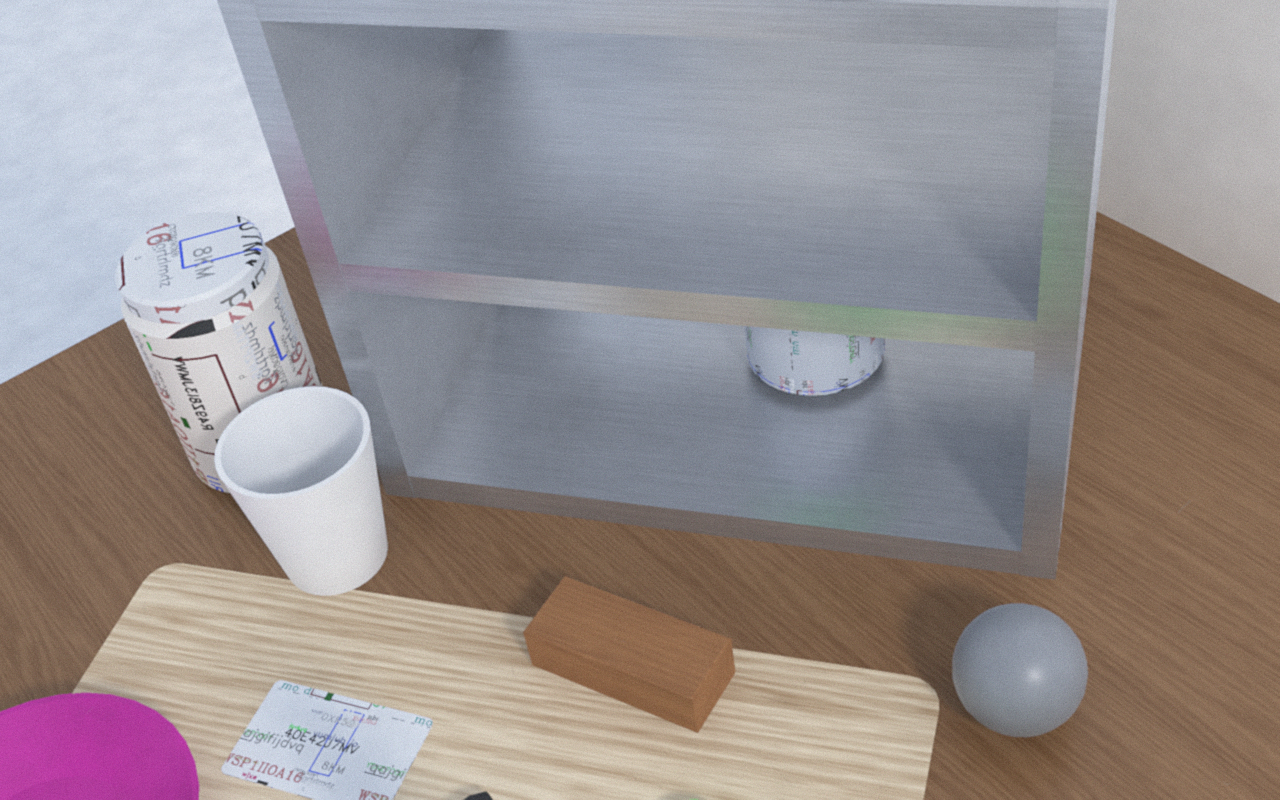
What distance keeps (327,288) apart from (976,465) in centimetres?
32.9

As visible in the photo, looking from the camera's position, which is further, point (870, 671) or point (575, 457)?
point (575, 457)

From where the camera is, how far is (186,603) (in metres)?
0.798

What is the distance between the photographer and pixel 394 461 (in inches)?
32.12

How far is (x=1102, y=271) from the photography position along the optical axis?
35.32 inches

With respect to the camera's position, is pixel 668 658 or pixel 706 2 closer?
pixel 706 2

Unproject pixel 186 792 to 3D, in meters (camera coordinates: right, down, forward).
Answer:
(-0.200, 0.173, 0.689)

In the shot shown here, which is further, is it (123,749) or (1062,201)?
(123,749)

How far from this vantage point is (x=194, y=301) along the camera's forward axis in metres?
0.756

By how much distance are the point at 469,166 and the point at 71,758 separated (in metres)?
0.337

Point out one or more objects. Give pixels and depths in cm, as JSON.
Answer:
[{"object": "block", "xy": [631, 653], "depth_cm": 70.7}, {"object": "card", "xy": [327, 745], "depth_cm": 72.3}]

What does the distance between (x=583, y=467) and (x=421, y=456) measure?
0.294 ft

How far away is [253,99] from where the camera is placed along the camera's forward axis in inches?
26.28

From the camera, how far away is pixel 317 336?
94.2 cm

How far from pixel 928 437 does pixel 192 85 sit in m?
2.259

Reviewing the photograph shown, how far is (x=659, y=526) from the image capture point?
795 millimetres

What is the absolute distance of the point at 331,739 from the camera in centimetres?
72.5

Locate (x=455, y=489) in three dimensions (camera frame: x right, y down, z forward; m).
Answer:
(-0.097, 0.047, 0.819)
